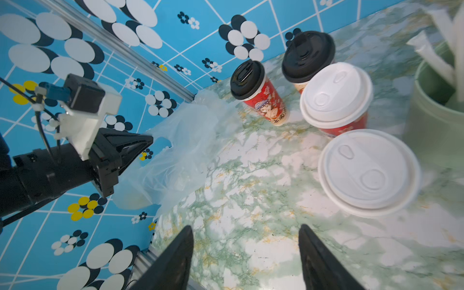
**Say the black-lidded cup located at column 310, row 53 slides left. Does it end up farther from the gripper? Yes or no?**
no

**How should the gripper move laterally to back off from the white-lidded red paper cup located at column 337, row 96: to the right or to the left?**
left

